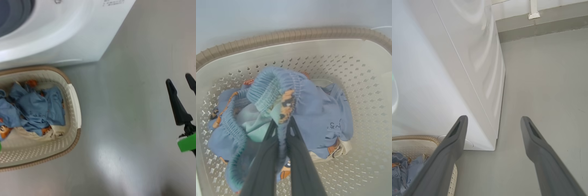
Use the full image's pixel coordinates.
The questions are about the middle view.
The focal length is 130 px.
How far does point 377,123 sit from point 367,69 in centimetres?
9.3

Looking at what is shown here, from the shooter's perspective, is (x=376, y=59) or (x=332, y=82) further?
(x=332, y=82)

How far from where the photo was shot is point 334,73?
24.3cm

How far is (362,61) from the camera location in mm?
204

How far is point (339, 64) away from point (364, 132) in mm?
136

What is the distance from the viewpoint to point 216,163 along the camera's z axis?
0.171 metres

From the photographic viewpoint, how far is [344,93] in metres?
0.266

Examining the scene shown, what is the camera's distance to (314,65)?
21.5 cm

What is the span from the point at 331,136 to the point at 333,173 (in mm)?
82

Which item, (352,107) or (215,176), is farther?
(352,107)

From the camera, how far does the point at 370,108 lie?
9.32 inches

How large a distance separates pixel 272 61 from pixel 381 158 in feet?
0.757

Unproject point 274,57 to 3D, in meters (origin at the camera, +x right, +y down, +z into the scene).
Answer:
(-0.024, -0.051, 0.167)

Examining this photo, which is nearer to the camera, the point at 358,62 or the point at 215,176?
the point at 215,176

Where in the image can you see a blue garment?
(276, 84)

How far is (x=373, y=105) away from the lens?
0.760 ft

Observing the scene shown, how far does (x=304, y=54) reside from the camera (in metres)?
0.179

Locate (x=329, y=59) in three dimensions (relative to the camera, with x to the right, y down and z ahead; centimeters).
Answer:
(5.3, -5.8, 20.6)
